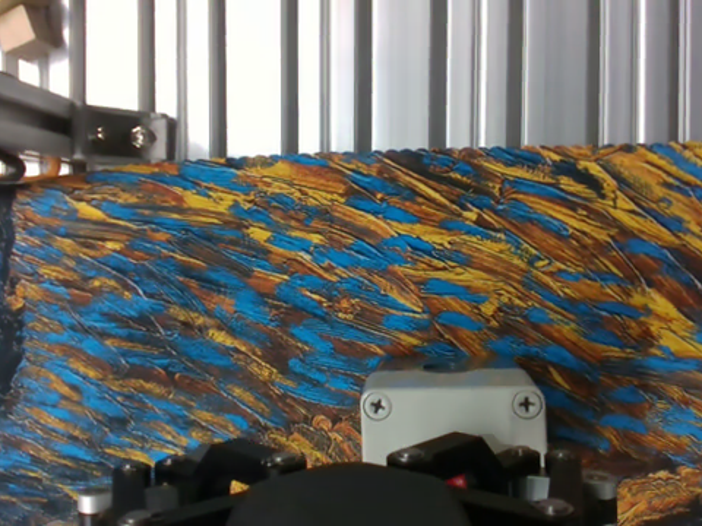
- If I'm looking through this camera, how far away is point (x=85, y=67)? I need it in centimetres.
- The camera sees point (x=85, y=67) at a depth of 37.0 centimetres.
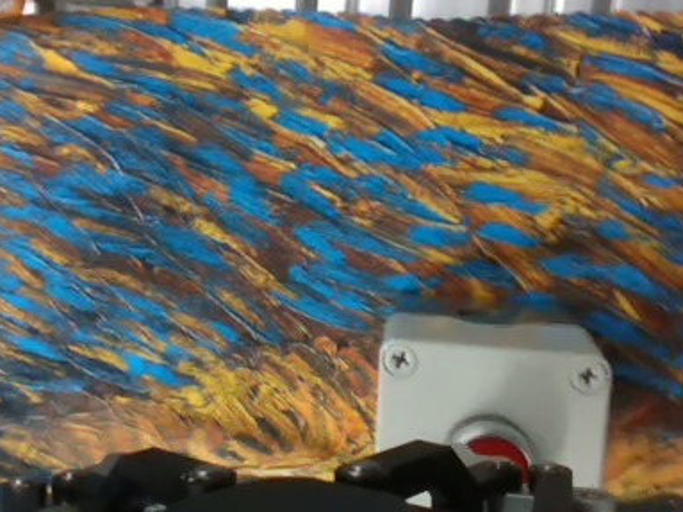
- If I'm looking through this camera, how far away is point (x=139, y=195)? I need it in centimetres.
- The camera sees point (x=139, y=195) at a depth of 36.1 centimetres.
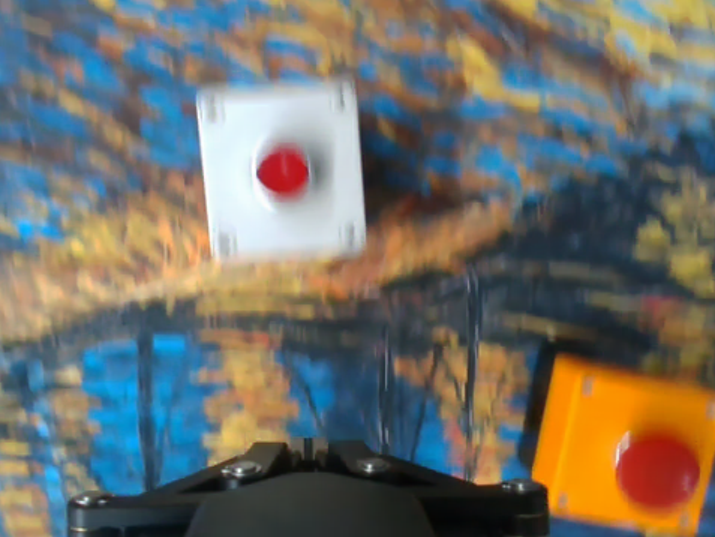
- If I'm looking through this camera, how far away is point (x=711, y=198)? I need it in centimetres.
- The camera sees point (x=711, y=198) at a depth of 40.7 centimetres.
